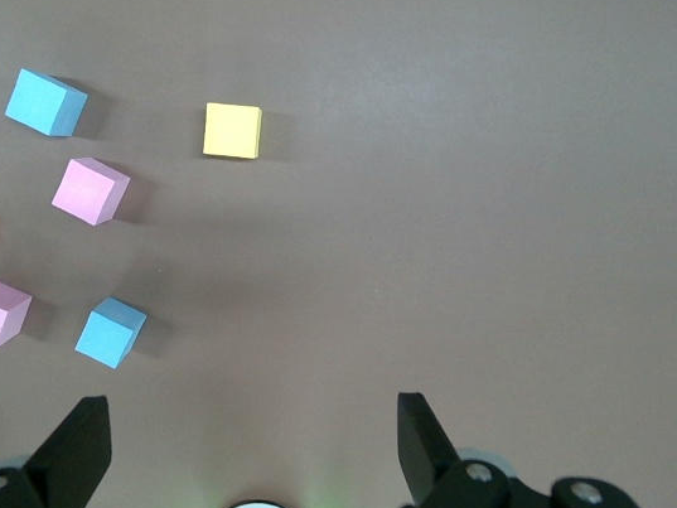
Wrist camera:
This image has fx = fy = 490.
Q1. Turned upside down by a half turn, would the image show the yellow block at (231, 125) in its right half?
A1. yes

Q2. If image x increased to the left instead, would the x of the light blue block at (47, 103) minus the x of the yellow block at (231, 125) be negative or positive?
A2. positive

